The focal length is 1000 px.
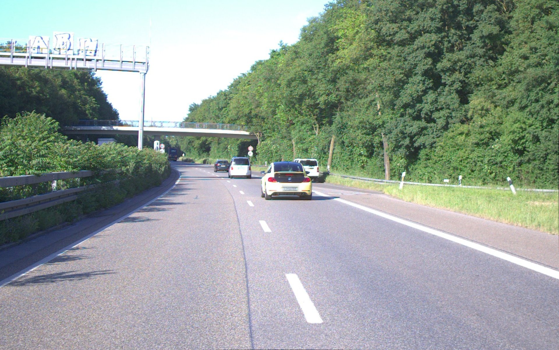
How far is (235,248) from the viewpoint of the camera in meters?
17.3

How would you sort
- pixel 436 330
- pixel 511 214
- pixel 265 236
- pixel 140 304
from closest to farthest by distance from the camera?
pixel 436 330
pixel 140 304
pixel 265 236
pixel 511 214

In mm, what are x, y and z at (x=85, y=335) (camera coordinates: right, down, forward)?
(-1673, 1413, 8678)

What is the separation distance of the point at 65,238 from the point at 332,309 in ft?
32.1

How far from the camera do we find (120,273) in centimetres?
1318

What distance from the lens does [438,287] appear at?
1226 centimetres

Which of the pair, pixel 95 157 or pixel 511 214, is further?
pixel 95 157

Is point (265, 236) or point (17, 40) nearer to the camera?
point (265, 236)

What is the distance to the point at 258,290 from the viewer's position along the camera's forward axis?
460 inches

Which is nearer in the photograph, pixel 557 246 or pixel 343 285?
pixel 343 285

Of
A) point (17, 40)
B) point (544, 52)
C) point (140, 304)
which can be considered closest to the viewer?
point (140, 304)

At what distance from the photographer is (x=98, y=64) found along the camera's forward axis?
2751 inches

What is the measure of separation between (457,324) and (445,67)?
171 feet

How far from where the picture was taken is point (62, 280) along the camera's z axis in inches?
490

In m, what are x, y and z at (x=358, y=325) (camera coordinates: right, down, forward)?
(0.75, 1.42, 9.25)

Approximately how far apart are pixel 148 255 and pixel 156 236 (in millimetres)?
3499

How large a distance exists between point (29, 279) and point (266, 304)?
139 inches

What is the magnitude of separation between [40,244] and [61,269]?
417 cm

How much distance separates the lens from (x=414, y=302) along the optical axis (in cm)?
1101

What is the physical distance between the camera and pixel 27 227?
17.9 meters

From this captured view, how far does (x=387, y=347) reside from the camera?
8.26m

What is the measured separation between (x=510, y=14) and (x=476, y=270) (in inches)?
1821

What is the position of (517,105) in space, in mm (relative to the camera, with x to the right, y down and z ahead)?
(13407, -3652, 55695)
